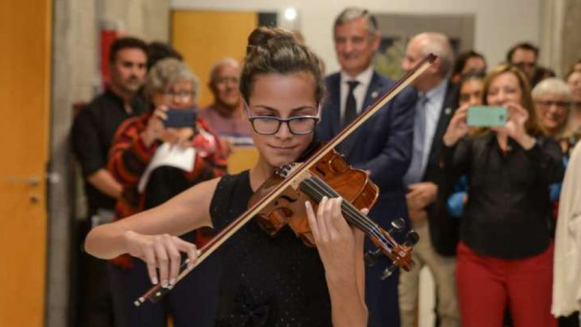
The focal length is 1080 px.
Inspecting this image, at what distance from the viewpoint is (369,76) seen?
14.2ft

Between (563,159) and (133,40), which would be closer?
(563,159)

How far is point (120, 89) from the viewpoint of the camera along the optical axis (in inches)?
209

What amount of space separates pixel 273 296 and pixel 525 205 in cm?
214

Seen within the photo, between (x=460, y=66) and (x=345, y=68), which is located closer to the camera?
(x=345, y=68)

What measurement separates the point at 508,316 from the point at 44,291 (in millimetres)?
2202

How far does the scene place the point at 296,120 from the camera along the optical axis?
2.23m

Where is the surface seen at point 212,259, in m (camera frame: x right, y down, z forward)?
(-0.31, 0.38, 4.32)

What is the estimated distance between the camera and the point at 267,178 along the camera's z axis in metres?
2.32

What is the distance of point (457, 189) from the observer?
4.59 metres

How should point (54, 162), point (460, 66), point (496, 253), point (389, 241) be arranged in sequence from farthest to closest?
1. point (460, 66)
2. point (54, 162)
3. point (496, 253)
4. point (389, 241)

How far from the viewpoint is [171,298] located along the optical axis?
14.0 feet

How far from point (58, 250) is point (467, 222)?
206 cm

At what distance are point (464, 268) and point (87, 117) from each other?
201 cm

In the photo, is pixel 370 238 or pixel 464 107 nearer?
pixel 370 238

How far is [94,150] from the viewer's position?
5.12 m

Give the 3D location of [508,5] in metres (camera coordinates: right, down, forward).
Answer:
(1.84, -1.34, 9.16)

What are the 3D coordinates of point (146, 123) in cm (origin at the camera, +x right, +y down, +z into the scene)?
(-61, -17, 460)

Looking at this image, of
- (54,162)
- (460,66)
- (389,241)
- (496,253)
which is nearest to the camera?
(389,241)

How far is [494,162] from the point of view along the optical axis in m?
4.28

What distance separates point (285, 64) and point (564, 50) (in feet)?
20.2

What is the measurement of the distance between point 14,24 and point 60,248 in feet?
3.57

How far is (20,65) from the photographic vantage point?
5.03 meters
